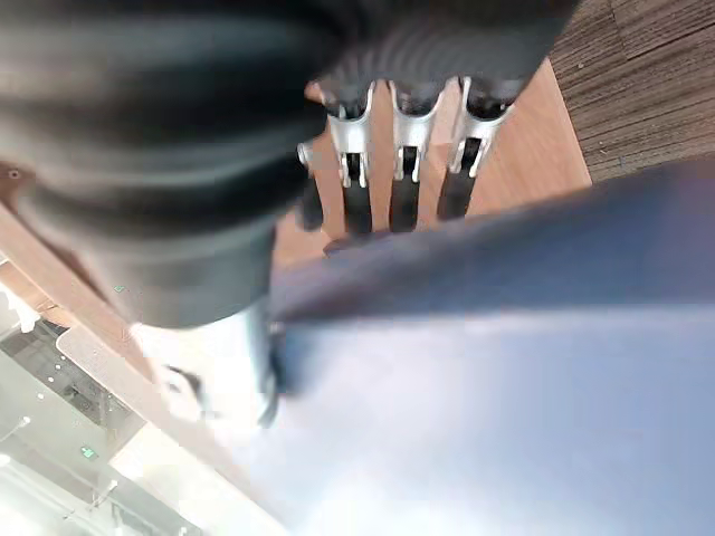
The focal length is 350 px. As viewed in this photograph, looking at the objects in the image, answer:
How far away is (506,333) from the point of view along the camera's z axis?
72 millimetres

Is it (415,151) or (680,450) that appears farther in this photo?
(415,151)

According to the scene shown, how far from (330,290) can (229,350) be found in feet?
0.131

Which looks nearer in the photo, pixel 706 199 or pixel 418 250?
pixel 706 199

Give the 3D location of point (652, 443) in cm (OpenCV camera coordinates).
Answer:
(6.2, 3.1, 6.9)

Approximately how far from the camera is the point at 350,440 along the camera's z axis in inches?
5.02

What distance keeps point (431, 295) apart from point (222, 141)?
6.0 cm

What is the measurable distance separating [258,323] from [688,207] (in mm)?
100

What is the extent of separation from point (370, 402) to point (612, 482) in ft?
0.199

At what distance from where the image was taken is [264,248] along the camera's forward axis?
0.076 m

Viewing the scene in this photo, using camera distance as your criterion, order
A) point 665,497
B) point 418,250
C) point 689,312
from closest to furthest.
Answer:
1. point 689,312
2. point 665,497
3. point 418,250

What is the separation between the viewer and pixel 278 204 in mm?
65

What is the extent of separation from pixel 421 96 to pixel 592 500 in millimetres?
123

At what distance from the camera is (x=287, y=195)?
0.066m

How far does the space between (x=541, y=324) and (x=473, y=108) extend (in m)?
0.081

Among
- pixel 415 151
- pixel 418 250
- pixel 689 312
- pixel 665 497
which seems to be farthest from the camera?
pixel 415 151

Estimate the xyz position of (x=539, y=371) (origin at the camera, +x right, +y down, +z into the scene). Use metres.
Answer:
(0.041, 0.017, 0.073)

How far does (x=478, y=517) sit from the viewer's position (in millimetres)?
115

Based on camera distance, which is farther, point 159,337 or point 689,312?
point 159,337

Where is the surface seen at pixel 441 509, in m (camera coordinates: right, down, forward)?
(0.036, 0.077, 0.124)

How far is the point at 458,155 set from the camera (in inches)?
5.59

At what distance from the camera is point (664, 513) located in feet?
0.254

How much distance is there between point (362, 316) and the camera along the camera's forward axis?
95mm
